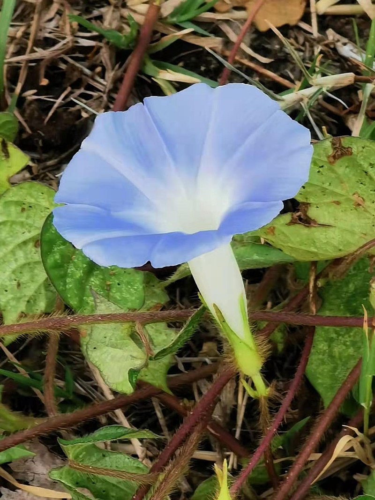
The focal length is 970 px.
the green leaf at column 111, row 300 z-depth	9.4 in
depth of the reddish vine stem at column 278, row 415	9.0 in
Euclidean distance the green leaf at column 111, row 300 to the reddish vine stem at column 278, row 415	2.0 in
